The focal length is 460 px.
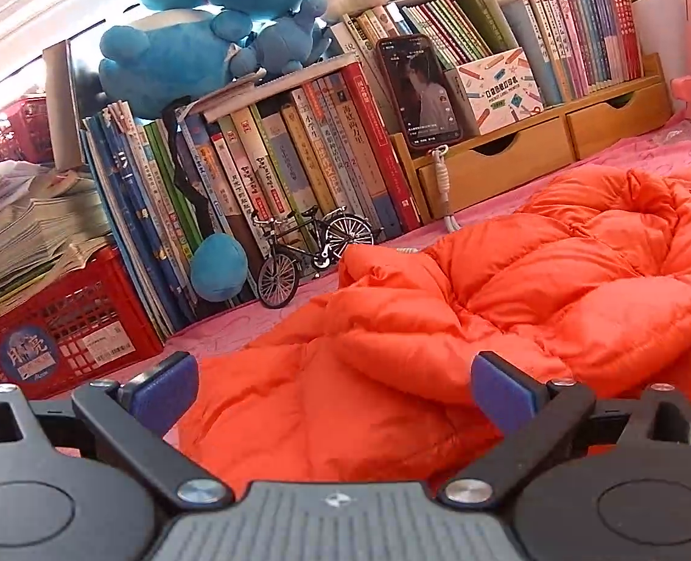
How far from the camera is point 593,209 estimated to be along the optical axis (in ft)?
0.856

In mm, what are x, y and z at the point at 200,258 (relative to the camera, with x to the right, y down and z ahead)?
(-161, -23, 489)

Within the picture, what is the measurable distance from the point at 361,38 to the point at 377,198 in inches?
8.65

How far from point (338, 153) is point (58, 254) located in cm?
35.3

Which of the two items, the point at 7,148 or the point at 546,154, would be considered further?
the point at 546,154

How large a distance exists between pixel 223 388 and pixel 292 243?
0.334m

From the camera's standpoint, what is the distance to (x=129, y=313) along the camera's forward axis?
1.603ft

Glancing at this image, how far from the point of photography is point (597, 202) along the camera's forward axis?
0.261m

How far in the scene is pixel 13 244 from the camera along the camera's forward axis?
39.7 cm

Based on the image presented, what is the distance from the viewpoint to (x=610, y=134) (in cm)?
56.0

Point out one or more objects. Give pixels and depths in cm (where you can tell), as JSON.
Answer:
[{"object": "phone", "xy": [421, 92], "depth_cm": 53.8}, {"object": "small model bicycle", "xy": [318, 250], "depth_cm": 53.2}, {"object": "wooden drawer shelf", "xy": [540, 147], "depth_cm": 55.2}, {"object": "orange puffer jacket", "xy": [552, 293]}, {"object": "red crate", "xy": [53, 330], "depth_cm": 47.6}]

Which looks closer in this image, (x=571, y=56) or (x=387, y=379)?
(x=387, y=379)

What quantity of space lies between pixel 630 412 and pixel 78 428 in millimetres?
117

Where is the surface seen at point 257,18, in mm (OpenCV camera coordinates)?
(-111, -330, 500)

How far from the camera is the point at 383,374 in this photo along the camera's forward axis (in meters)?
0.182

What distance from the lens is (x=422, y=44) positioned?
54.2 centimetres

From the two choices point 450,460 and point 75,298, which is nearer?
point 450,460

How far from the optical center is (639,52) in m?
0.569
